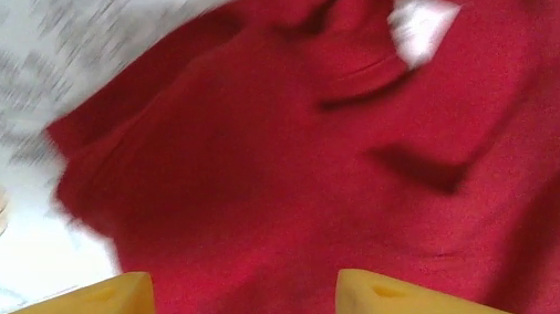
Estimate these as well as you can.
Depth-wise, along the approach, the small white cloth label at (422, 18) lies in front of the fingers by 4 in.
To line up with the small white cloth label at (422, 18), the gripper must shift right.
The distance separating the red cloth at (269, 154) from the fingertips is 2 in.
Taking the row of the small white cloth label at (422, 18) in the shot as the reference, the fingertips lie below it.
